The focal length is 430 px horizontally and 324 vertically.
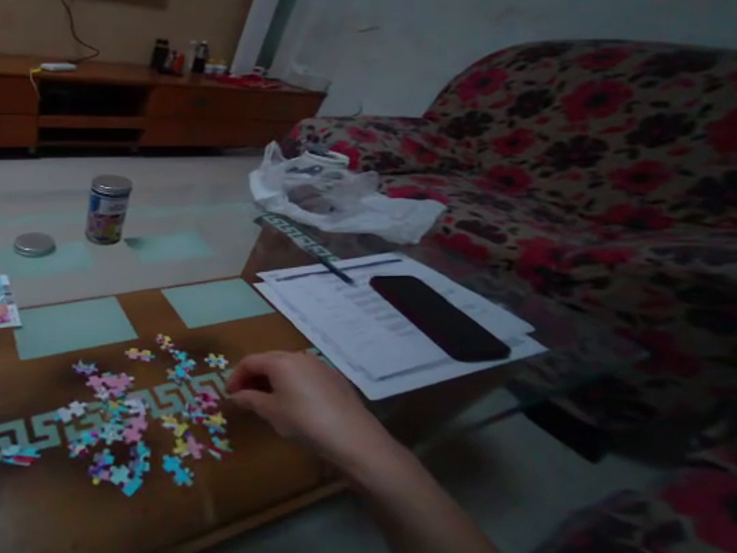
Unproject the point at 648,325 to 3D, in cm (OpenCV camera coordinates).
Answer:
(42.8, 9.2, 108.1)

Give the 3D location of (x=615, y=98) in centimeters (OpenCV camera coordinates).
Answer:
(59.6, -62.9, 146.1)

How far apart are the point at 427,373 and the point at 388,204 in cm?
40.3

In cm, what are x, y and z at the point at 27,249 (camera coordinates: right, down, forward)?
(-40.0, -2.9, 43.2)

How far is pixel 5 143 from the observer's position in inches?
46.12

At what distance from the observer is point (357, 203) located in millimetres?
805

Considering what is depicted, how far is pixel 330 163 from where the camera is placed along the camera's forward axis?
0.740m

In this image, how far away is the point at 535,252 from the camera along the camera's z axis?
3.669 feet

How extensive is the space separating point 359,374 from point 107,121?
1631 millimetres

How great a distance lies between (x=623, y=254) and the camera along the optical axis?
1.030 metres

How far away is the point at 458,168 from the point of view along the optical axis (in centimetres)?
154.3

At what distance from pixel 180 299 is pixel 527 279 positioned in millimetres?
798

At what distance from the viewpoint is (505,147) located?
157.8 centimetres

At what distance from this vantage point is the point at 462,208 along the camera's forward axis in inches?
46.94

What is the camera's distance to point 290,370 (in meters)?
0.324
